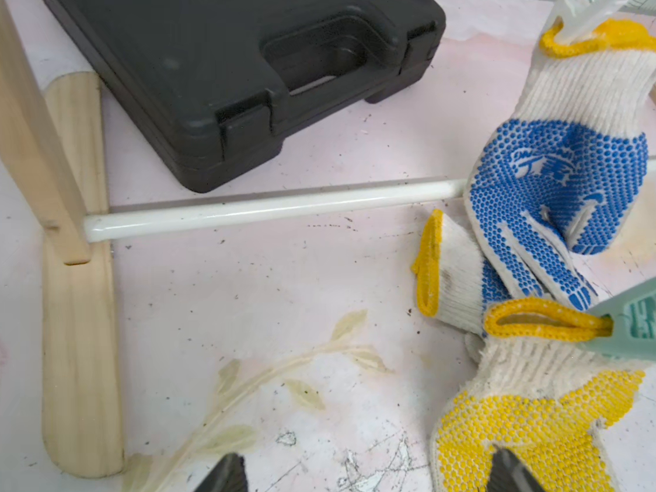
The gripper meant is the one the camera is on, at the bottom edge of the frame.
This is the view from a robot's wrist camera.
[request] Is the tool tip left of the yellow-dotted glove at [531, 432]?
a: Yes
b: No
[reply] a
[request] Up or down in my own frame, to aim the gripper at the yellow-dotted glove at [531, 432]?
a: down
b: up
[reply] a
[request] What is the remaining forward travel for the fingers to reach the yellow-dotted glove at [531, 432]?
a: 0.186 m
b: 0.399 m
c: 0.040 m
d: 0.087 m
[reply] d
